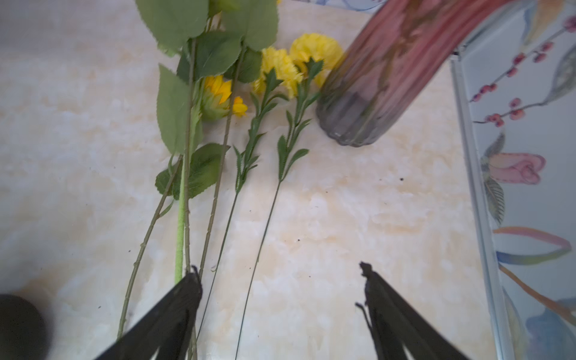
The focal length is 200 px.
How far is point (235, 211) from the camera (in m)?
0.253
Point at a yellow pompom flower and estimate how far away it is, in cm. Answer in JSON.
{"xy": [316, 46], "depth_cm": 25.6}
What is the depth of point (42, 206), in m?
0.233
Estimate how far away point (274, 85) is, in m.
0.274
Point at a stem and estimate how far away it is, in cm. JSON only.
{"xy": [160, 204], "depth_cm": 22.6}
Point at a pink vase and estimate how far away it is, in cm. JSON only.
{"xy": [412, 34], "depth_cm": 15.9}
